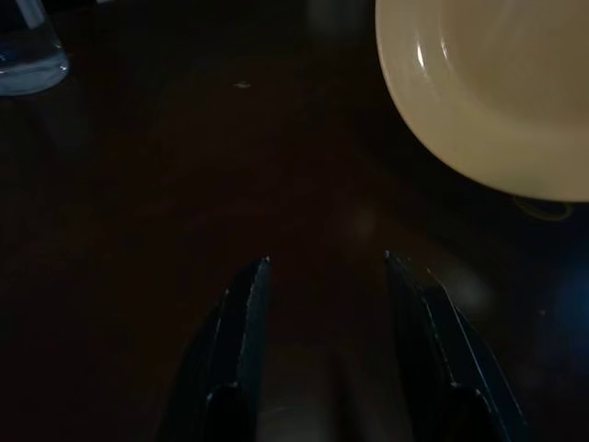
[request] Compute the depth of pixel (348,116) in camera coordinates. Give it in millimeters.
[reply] 302 mm
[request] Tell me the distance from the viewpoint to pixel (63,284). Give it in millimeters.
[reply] 191 mm
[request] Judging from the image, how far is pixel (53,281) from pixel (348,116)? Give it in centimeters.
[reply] 22.9 cm
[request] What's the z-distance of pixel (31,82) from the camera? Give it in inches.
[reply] 12.3 in
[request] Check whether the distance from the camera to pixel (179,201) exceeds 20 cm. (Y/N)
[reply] Y
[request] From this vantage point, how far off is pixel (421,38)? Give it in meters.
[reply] 0.236 m
